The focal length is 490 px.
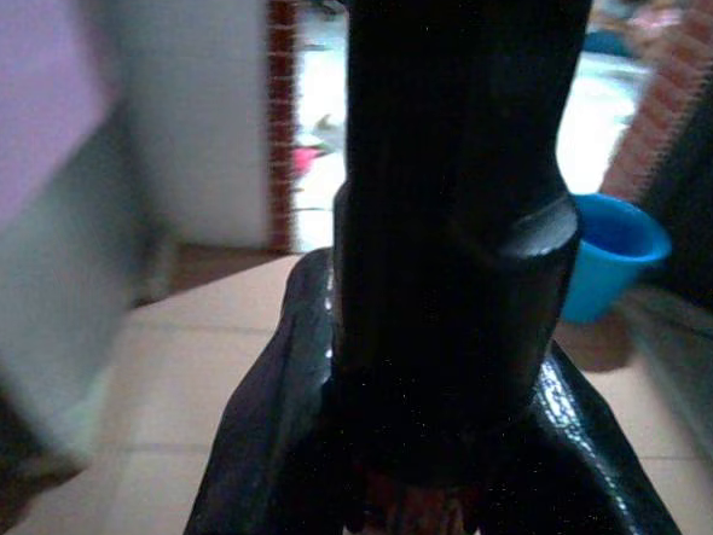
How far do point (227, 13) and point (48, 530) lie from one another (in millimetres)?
932

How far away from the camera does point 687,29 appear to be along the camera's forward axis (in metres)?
1.089

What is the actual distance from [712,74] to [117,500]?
4.589 ft

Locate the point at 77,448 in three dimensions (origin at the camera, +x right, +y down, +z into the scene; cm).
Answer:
(-46.7, 30.5, 84.3)

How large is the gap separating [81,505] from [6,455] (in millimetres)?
141

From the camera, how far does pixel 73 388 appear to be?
826 mm

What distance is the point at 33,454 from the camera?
2.634 feet

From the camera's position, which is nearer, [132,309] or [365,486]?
[365,486]

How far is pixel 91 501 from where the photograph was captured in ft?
2.720

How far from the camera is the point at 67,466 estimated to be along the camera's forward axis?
0.844 meters

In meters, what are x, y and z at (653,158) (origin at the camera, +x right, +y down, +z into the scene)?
(0.707, -0.259, 1.165)

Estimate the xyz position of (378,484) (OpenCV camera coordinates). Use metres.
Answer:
(0.003, 0.027, 0.063)

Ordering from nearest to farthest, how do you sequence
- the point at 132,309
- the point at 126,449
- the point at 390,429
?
the point at 390,429, the point at 126,449, the point at 132,309

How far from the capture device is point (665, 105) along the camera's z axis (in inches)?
44.87

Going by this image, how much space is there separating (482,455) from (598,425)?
0.015 meters

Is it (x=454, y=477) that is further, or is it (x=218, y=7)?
(x=218, y=7)

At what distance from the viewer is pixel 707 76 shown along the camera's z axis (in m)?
1.023

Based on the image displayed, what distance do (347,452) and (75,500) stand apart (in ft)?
3.170

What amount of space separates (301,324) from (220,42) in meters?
1.022

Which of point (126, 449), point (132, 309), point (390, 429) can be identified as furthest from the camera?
point (132, 309)

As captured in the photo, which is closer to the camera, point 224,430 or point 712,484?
point 224,430

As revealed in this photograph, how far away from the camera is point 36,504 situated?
826 millimetres

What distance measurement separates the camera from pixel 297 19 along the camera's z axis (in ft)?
3.047
